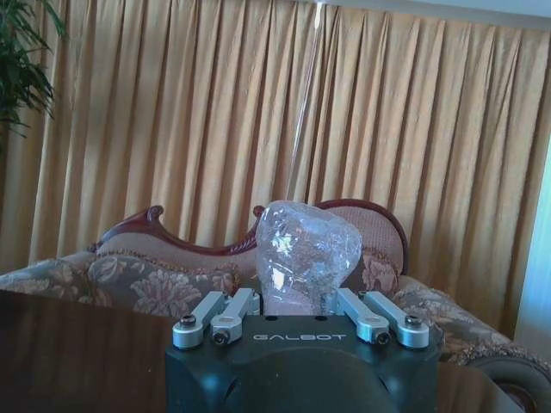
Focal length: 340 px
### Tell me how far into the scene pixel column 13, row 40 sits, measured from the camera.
1.78 meters

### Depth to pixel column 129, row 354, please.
0.48 meters

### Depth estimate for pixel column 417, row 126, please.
2.29 meters

